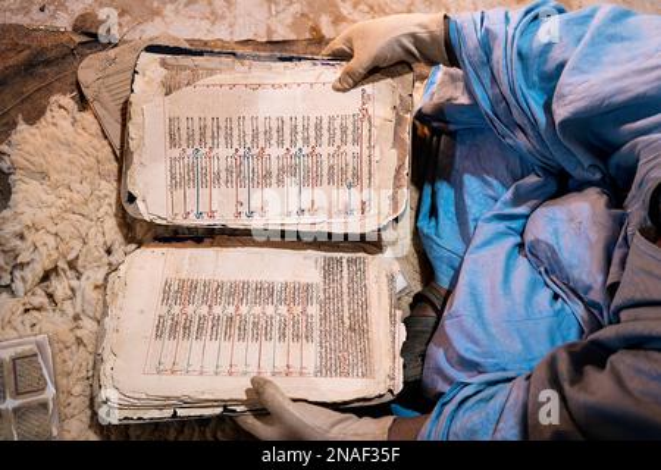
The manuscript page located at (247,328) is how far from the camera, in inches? approx. 36.3 inches
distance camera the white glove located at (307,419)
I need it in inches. approx. 34.6 inches
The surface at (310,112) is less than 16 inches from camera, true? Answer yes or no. no
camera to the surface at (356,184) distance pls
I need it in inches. approx. 37.6 inches
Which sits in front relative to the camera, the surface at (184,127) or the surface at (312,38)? the surface at (184,127)
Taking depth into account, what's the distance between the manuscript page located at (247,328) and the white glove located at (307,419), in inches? approx. 4.5 inches
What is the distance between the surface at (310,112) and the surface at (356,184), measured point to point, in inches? approx. 3.5 inches
